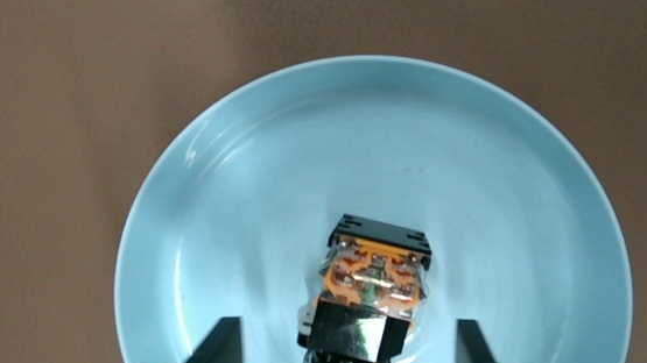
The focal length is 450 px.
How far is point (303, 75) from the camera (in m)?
0.15
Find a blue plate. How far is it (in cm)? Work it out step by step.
Pixel: (373, 129)
Edge pixels: (118, 255), (626, 255)
Size in pixels = 626 - 118 = 508 px
Real size ≈ 17.8 cm
Depth = focal length × real size / size in pixels = 450 × 17.8 / 508 = 15.8 cm
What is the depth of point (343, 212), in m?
0.17
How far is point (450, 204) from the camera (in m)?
0.17
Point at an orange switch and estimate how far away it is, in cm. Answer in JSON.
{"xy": [371, 292], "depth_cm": 14.8}
